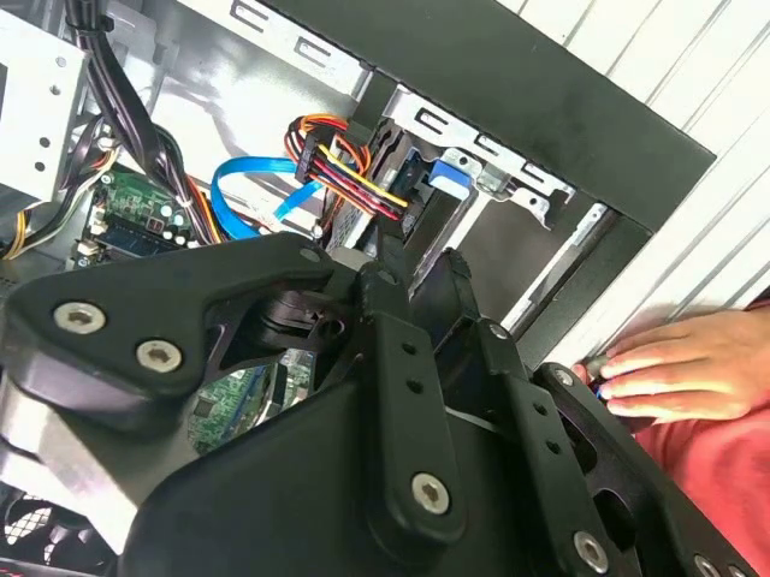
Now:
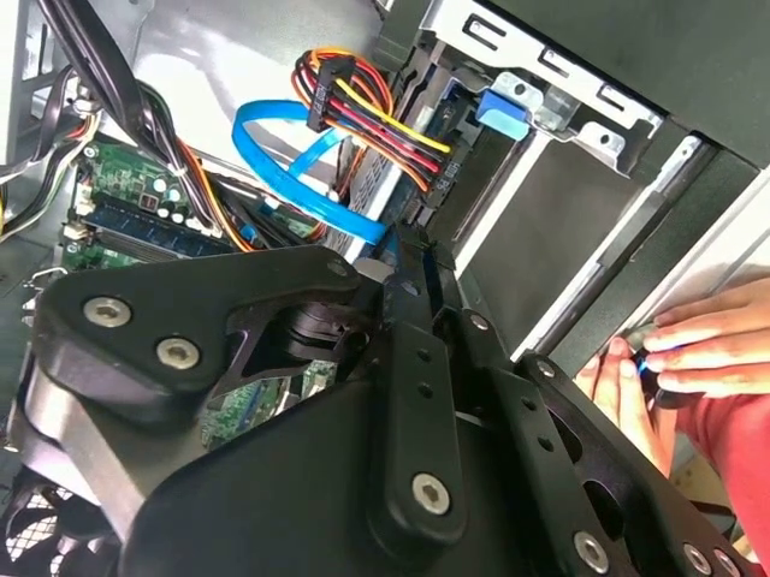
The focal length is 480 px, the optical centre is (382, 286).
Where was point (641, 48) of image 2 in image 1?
[552, 138]
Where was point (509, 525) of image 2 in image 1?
on the gripper
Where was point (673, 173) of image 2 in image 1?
[586, 231]
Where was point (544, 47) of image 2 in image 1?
[478, 133]
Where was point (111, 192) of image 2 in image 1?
[122, 215]
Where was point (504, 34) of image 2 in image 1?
[447, 123]
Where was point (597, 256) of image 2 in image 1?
[528, 294]
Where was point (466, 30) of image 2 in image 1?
[417, 119]
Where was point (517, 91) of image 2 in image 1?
[462, 162]
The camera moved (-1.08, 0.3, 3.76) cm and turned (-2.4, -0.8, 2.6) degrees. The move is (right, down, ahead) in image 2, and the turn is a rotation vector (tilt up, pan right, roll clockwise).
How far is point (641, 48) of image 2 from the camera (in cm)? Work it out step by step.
In image 1: (552, 138)
Lens distortion: small
With the camera's turn undone = (552, 138) rotated by (2.4, 0.8, -2.6) degrees = (555, 107)
Parallax in x = 555 - 641 = -86 px
Pixels from centre = 555 - 382 = 173 px
Depth = (focal length * move right - pixels from centre * move ahead) / parallax = (480 * (-1.08) - 173 * 3.76) / (-86) = (-518.4 - 650.48) / (-86) = -1168.88 / (-86) = 13.6 cm
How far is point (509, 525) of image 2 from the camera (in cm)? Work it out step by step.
In image 1: it moves with the camera, so can't triangulate
Estimated depth ~ 7.3 cm
